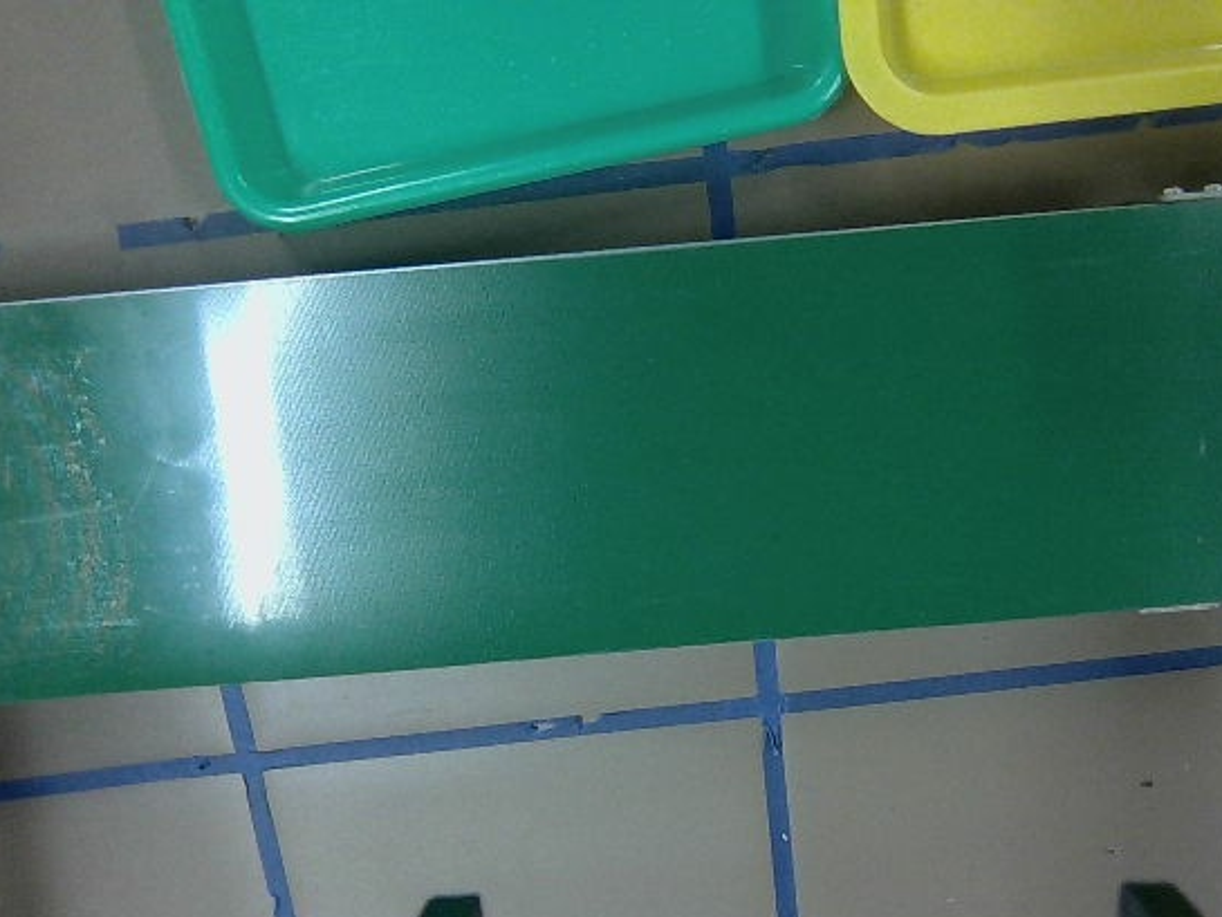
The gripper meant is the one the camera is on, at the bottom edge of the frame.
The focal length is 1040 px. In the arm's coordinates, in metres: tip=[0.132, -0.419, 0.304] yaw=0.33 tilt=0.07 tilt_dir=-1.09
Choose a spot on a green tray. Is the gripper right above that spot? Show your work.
Green tray: at (346, 110)
Where the gripper would land: (743, 580)
Offset right in the image ≈ -0.155 m
Offset up in the image ≈ 0.184 m
Image right, in the arm's axes = (cos(yaw), sin(yaw)) = (cos(0.33), sin(0.33)) = (0.946, 0.324)
Image up, in the arm's axes = (-sin(yaw), cos(yaw)) = (-0.324, 0.946)
Move = offset right · image right + offset up · image up = -0.155 · (0.946, 0.324) + 0.184 · (-0.324, 0.946) = (-0.206, 0.124) m
Goal = tip + move = (0.132, -0.419) + (-0.206, 0.124) = (-0.074, -0.295) m
Distance to move = √((-0.206)² + 0.124²) = 0.240 m
Lined up (within 0.02 m)? 0.240 ≥ 0.02, so no
